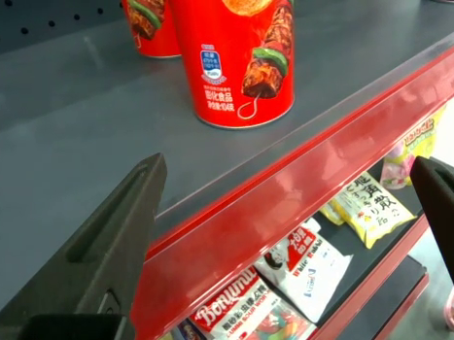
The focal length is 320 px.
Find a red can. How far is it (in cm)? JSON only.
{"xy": [238, 58], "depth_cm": 16.4}
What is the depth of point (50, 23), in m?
0.319
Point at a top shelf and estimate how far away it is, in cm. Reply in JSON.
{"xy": [74, 136], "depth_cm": 20.1}
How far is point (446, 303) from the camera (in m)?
0.940
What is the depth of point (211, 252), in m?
0.153
